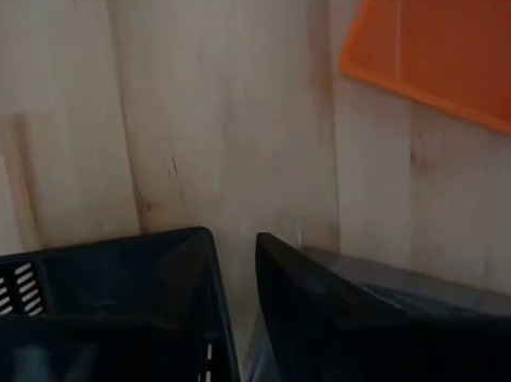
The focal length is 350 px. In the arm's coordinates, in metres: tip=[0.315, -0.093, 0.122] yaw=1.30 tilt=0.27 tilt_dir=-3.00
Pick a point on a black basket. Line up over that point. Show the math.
Black basket: at (107, 285)
Where the gripper would land: (242, 198)
Gap right in the picture ≈ -0.099 m
Gap up in the picture ≈ -0.066 m
Picture right, in the arm's axes = (cos(yaw), sin(yaw)) = (cos(1.30), sin(1.30)) = (0.267, 0.964)
Picture up, in the arm's axes = (-sin(yaw), cos(yaw)) = (-0.964, 0.267)
Move = gap right · picture right + gap up · picture up = -0.099 · (0.267, 0.964) + (-0.066) · (-0.964, 0.267) = (0.037, -0.113) m
Goal = tip + move = (0.315, -0.093) + (0.037, -0.113) = (0.352, -0.206) m
Distance to move = √(0.037² + (-0.113)²) = 0.119 m
Lined up already (within 0.02 m)? 0.119 ≥ 0.02, so no
